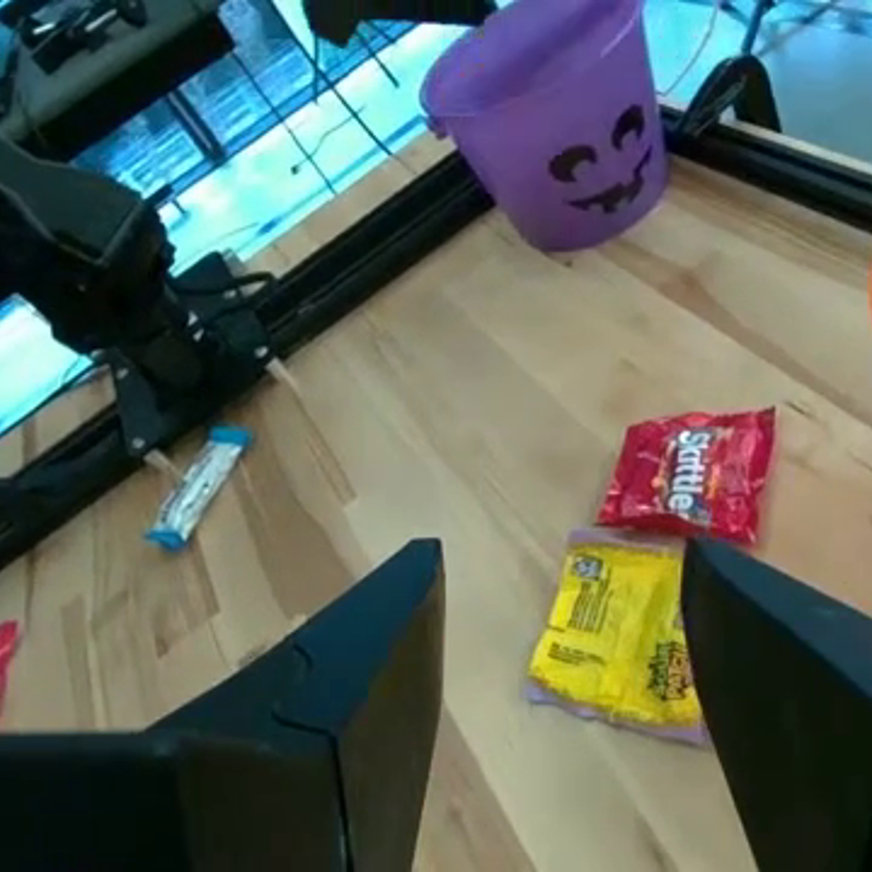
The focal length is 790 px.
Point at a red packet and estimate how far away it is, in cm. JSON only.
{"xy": [686, 488], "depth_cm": 35.1}
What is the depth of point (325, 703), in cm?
6.2
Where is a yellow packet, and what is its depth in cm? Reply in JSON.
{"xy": [611, 655], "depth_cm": 32.2}
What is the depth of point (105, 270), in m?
0.471
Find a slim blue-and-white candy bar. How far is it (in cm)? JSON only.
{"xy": [185, 505], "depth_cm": 49.7}
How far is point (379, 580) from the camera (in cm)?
8.9
